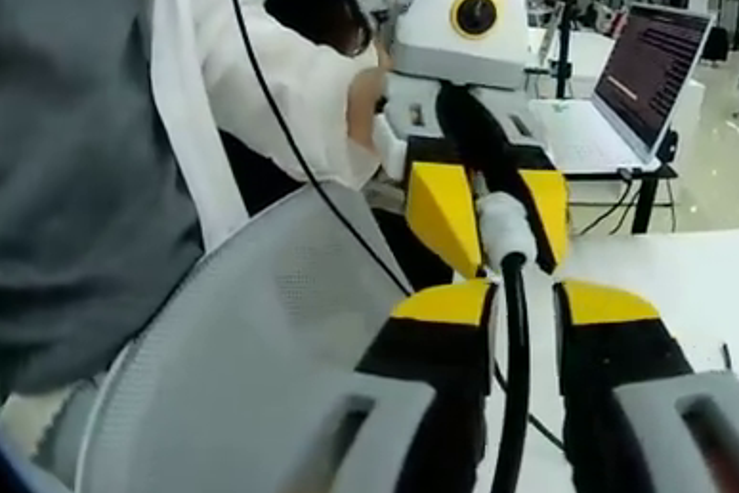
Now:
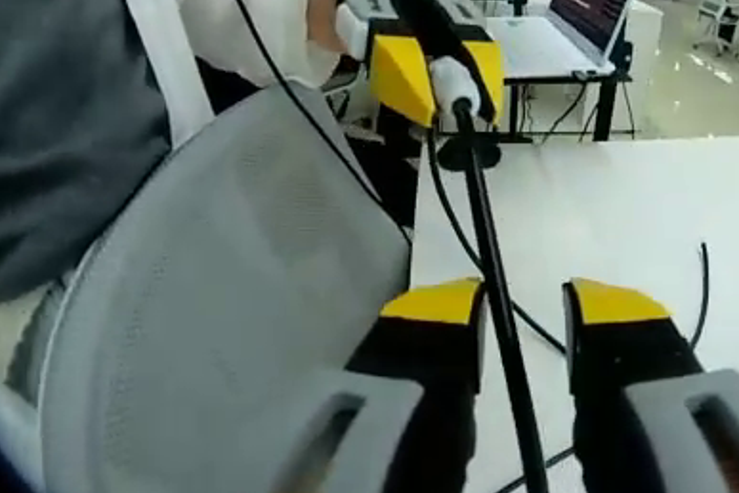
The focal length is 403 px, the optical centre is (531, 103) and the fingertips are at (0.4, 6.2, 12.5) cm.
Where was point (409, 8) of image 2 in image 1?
[457, 125]
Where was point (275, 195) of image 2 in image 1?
[309, 300]
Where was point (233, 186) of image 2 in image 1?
[267, 291]
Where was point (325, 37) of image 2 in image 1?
[364, 139]
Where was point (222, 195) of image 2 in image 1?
[256, 300]
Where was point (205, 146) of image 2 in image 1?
[239, 253]
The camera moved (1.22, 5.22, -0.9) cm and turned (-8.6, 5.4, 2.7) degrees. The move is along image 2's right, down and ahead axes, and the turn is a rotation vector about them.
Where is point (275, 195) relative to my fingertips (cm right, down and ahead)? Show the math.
In image 1: (309, 300)
Lens distortion: too large to triangulate
Estimated depth ~ 27.4 cm
Right of the camera ~ -20.8 cm
Down from the camera ~ 7.5 cm
From the fingertips = (right, down, depth) - fingertips = (-20.8, 7.5, 27.4) - (0.4, 6.2, 12.5) = (-21.2, 1.3, 14.9) cm
Is that point where the fingertips would close? no
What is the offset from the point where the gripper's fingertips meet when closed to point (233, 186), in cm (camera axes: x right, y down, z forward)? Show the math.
In image 1: (267, 291)
Lens distortion: too large to triangulate
Estimated depth ~ 23.2 cm
Right of the camera ~ -21.9 cm
Down from the camera ~ 6.1 cm
From the fingertips = (right, down, depth) - fingertips = (-21.9, 6.1, 23.2) - (0.4, 6.2, 12.5) = (-22.3, -0.1, 10.7) cm
Is that point where the fingertips would close? no
